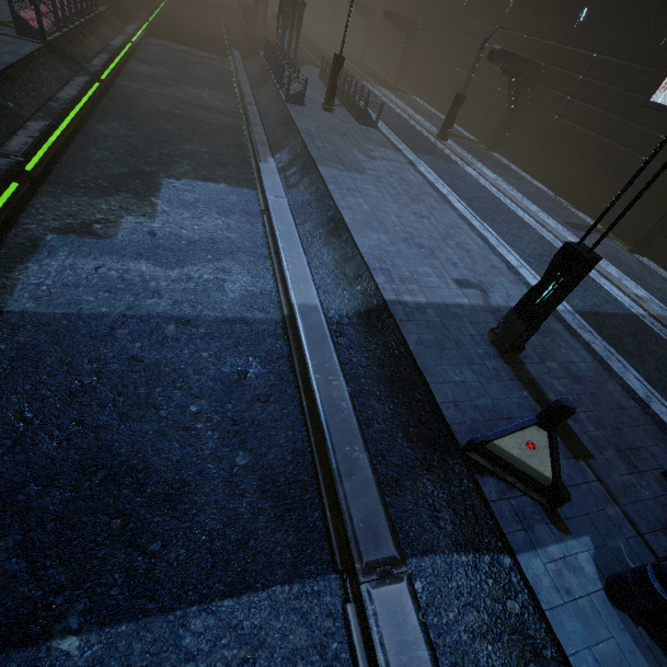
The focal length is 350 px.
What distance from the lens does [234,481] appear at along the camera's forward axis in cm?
532

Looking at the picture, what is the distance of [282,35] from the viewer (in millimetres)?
24673

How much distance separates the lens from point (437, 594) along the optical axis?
4.77 m

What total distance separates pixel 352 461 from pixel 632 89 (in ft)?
71.9

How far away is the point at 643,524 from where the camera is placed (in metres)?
5.43

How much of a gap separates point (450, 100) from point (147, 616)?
34993mm

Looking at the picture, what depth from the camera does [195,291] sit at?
801 cm

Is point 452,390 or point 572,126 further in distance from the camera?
point 572,126

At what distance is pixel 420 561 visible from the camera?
5039mm

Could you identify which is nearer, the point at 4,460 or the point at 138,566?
the point at 138,566

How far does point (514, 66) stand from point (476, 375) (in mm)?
21936

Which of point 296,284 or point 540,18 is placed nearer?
point 296,284

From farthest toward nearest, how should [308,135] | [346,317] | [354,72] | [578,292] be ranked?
[354,72] > [308,135] > [578,292] > [346,317]

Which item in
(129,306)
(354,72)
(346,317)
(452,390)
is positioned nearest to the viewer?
(452,390)

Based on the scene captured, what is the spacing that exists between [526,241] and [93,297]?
13650mm

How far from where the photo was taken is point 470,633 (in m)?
4.46

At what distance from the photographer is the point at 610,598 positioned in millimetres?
4475

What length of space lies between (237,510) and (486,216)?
13579 mm

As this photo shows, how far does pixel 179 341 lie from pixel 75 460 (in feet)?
8.62

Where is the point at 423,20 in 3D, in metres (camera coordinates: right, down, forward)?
(8.18, -28.48, 31.93)

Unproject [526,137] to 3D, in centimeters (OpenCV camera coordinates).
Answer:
(1195, -1214, 2174)

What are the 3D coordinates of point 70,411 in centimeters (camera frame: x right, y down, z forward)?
(-405, 120, 540)

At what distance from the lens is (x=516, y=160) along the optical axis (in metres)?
22.4
